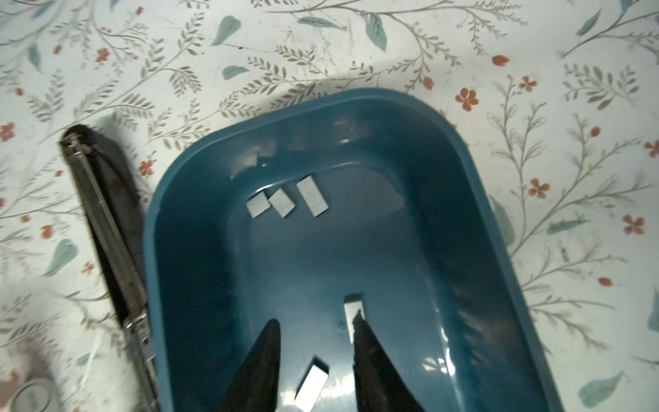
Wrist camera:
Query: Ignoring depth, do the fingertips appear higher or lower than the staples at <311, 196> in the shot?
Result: In the shot, the fingertips appear lower than the staples at <311, 196>.
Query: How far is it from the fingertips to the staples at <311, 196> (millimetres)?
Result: 93 millimetres from the fingertips.
